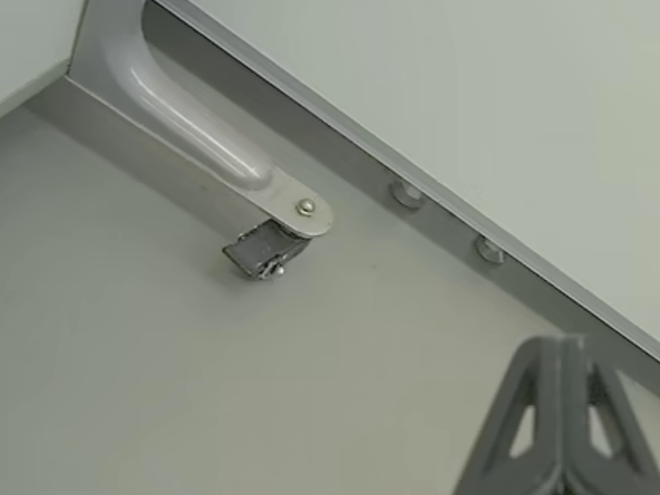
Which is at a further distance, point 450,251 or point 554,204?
point 450,251

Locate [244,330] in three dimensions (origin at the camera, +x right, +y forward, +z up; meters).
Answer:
(-0.063, 0.618, -0.065)

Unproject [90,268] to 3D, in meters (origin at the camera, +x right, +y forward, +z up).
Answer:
(-0.165, 0.598, -0.017)

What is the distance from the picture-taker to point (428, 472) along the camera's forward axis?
23.76 inches

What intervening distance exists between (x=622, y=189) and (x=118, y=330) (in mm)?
411

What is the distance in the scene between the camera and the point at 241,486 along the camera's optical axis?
0.542 meters

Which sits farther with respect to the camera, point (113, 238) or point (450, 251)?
point (450, 251)

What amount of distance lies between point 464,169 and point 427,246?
0.112m

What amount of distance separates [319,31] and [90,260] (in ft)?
0.823

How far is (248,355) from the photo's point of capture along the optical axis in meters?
0.606

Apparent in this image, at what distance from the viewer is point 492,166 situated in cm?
66.1

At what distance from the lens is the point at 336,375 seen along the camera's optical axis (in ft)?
2.056

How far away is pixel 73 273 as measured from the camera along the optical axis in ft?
1.944

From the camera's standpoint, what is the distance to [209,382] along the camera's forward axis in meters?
0.580

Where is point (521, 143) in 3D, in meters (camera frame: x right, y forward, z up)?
(0.162, 0.636, 0.091)

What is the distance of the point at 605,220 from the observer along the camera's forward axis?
0.647m

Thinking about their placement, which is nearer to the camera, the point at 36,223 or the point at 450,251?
the point at 36,223

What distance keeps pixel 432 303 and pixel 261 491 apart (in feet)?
0.830

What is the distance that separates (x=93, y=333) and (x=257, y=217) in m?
0.152

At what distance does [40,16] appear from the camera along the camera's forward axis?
51.4 cm

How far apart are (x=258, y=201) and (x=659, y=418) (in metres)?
0.486
